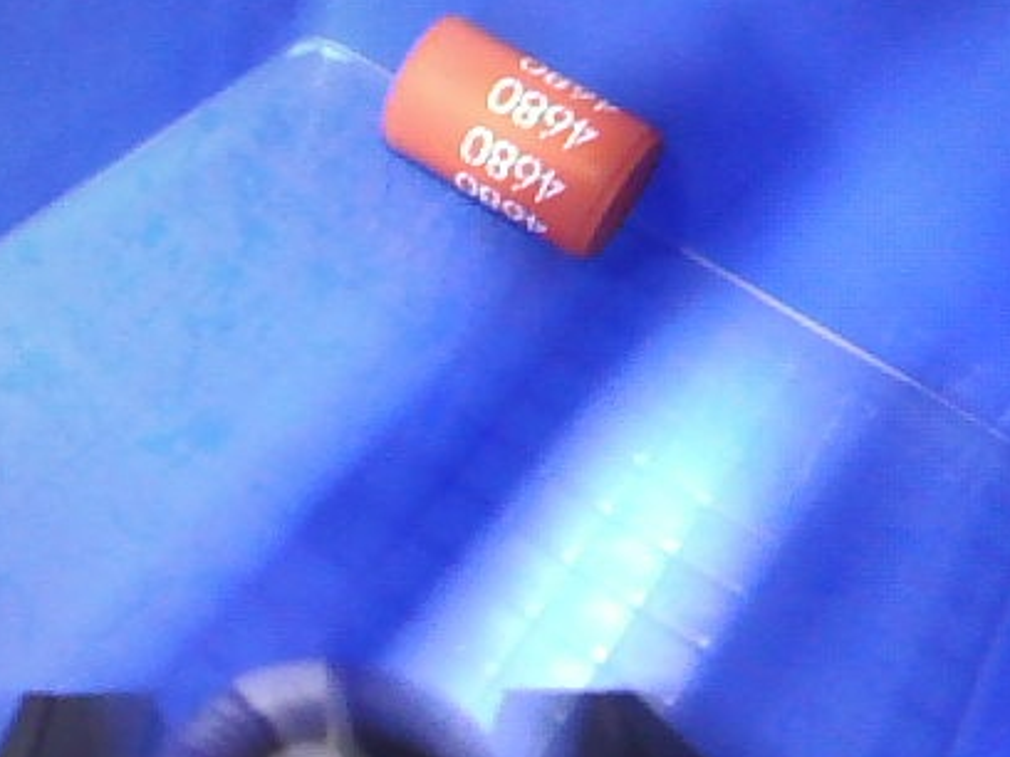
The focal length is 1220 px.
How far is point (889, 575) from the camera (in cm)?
33.8
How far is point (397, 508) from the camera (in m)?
0.329
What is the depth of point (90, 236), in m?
0.363
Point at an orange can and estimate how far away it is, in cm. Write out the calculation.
Pixel: (533, 144)
Edges: (402, 69), (633, 203)
Apparent span = √((633 − 402)² + (203 − 69)²) = 267 px
Actual span ≈ 8.5 cm
Depth = focal length × actual span / apparent span = 1220 × 8.5 / 267 = 38.8 cm
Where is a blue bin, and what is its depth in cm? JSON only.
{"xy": [11, 325], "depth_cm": 34.0}
